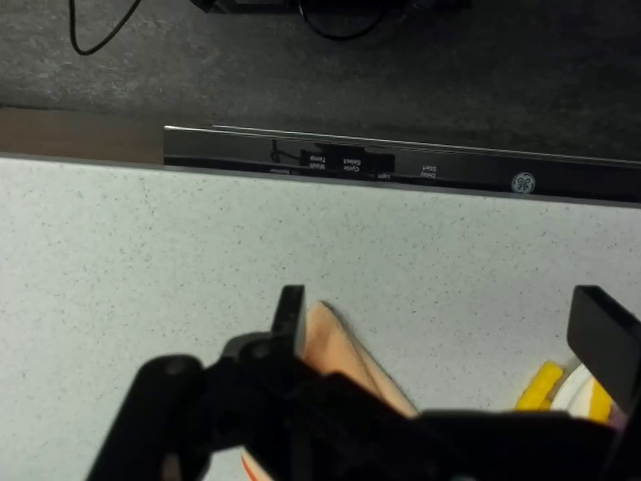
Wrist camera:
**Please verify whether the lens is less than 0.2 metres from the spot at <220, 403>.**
yes

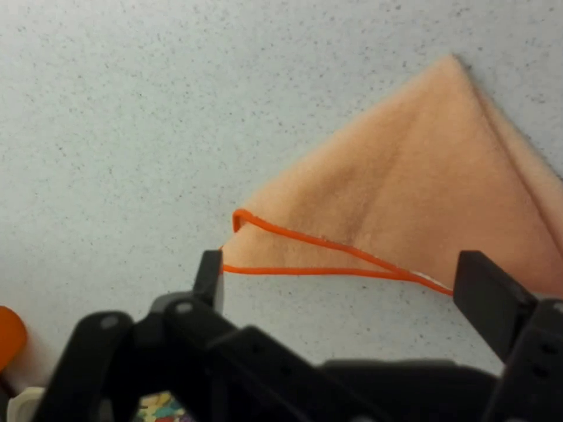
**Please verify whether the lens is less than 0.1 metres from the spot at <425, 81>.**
no

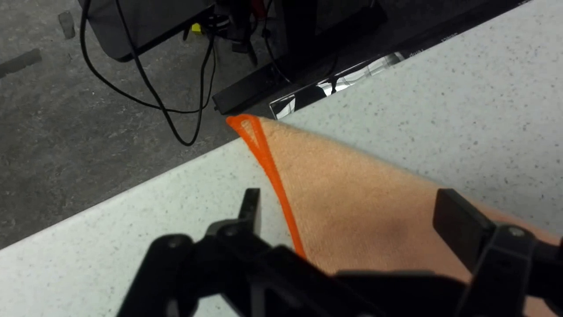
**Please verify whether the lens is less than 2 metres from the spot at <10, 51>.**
yes

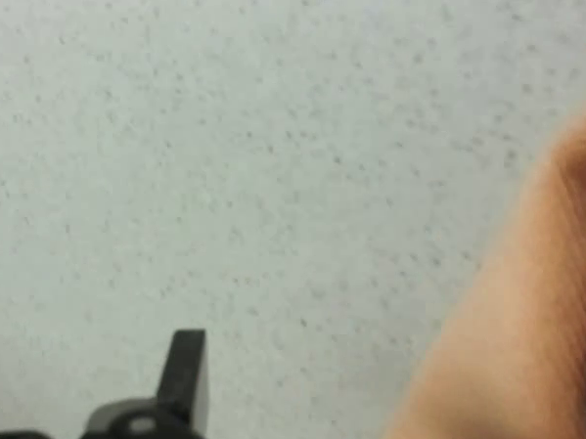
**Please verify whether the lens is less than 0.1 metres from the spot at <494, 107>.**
no

